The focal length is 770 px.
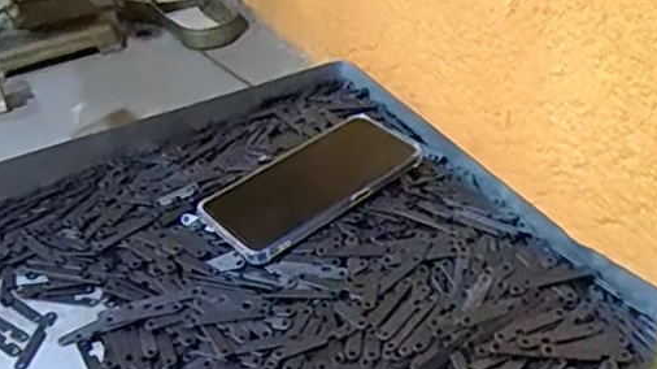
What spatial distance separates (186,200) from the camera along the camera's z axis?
595 millimetres

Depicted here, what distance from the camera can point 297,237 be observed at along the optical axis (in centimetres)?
53.9

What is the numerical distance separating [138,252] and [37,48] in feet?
7.514

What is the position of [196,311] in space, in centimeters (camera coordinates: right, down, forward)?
(-8.6, 8.3, 50.4)

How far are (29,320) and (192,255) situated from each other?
0.119 m

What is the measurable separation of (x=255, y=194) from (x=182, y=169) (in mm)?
78

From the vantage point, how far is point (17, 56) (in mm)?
2603

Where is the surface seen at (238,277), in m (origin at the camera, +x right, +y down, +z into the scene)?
(-0.062, 0.064, 0.528)

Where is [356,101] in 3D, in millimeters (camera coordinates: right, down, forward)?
(25, -74, 697)

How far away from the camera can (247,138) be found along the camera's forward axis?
2.169 ft

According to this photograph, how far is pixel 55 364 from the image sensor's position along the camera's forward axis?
0.495m

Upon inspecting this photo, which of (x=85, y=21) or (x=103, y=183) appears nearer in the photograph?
(x=103, y=183)

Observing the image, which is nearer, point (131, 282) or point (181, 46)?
point (131, 282)

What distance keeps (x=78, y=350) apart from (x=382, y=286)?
203 mm

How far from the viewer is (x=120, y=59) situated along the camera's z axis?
2.731m

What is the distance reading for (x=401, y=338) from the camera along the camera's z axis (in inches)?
18.18

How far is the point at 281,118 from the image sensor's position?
0.686 m

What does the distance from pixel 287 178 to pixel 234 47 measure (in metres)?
2.238

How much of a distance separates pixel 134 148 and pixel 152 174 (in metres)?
0.039

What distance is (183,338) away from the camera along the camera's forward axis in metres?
0.490

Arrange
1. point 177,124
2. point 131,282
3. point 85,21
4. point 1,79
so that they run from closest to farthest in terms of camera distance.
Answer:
point 131,282 → point 177,124 → point 1,79 → point 85,21

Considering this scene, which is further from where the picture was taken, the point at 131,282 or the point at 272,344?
the point at 131,282

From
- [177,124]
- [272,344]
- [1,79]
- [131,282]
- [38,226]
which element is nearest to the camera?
[272,344]
